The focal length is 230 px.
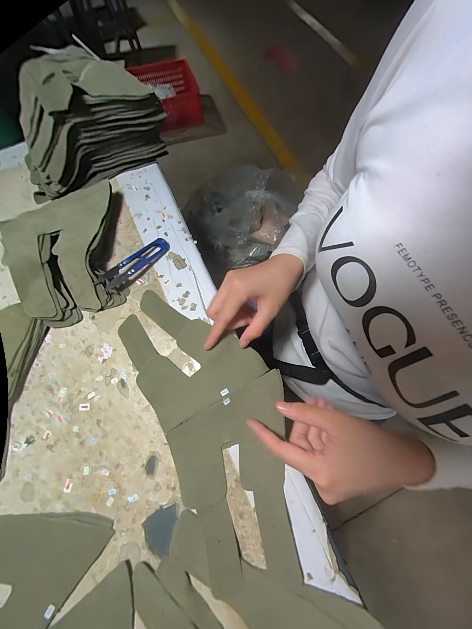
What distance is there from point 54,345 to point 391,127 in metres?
0.39

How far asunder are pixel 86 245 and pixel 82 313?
0.08m

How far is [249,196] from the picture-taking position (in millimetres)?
471

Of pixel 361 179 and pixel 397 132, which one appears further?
pixel 361 179

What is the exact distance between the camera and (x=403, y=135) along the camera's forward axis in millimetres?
157

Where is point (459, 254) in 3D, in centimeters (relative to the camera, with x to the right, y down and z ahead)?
(13.5, -3.6, 13.8)

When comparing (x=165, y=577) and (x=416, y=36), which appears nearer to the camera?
(x=416, y=36)

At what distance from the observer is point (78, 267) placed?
27.1 centimetres

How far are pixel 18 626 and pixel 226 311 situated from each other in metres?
0.32

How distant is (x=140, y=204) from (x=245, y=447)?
1.171ft

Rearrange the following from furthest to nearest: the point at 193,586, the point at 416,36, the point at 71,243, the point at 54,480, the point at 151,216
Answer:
the point at 151,216 > the point at 71,243 > the point at 54,480 > the point at 193,586 > the point at 416,36

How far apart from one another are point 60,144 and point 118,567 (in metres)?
0.48

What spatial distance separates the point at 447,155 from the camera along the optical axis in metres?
0.14

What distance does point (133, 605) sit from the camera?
0.20 meters

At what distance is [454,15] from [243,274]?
0.21m

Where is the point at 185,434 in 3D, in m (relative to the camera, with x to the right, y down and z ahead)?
(-0.052, 0.125, 0.240)

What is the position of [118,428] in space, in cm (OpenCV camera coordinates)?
(-12.7, 12.4, 25.0)

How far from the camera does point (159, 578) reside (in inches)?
8.06

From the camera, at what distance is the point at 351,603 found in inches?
7.91

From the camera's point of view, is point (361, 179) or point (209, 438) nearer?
point (361, 179)

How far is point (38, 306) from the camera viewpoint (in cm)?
27.0

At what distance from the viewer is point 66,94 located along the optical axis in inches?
10.11

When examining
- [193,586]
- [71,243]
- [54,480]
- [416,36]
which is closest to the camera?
[416,36]
